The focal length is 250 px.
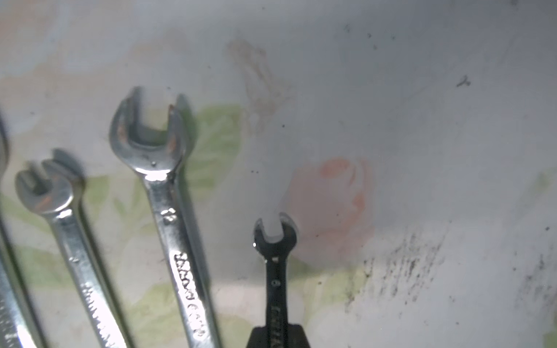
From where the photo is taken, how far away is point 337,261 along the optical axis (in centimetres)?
11.6

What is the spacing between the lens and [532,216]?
0.13 metres

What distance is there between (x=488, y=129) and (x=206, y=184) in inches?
4.97

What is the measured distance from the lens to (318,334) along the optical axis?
0.400 ft

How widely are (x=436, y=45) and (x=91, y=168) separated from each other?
0.14 meters

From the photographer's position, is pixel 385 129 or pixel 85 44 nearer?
pixel 85 44

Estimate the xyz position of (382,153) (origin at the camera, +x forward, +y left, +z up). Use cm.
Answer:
(11.0, -4.5, 0.8)

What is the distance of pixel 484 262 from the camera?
128 mm

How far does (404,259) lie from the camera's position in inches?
4.76

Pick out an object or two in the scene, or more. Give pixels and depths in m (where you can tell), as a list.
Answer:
- tabletop (448, 140): 0.113 m
- small dark wrench (274, 271)

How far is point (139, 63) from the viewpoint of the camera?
0.295 feet

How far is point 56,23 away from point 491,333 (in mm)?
242

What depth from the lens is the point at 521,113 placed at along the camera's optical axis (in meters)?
0.12

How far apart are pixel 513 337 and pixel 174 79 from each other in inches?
8.58

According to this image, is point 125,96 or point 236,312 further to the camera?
point 236,312

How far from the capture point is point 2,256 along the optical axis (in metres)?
0.09

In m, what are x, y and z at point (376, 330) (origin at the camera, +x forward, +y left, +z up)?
(0.126, -0.051, -0.077)
